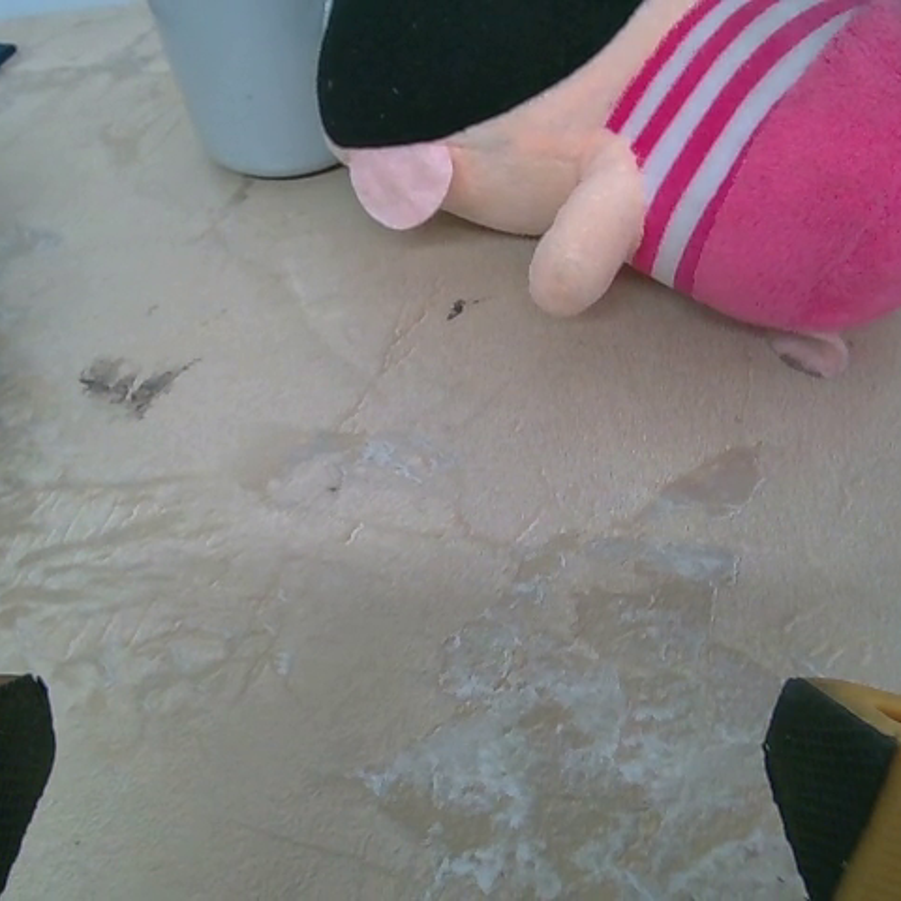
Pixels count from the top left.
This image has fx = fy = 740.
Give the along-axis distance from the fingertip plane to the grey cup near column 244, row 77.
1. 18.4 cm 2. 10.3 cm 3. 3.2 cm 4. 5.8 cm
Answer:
1.
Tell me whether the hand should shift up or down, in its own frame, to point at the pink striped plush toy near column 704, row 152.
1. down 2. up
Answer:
2.
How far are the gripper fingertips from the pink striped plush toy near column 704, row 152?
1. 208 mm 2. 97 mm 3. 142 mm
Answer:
3.
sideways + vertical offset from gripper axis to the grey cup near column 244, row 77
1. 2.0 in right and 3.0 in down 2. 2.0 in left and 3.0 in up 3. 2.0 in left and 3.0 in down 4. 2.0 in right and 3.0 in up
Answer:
2.
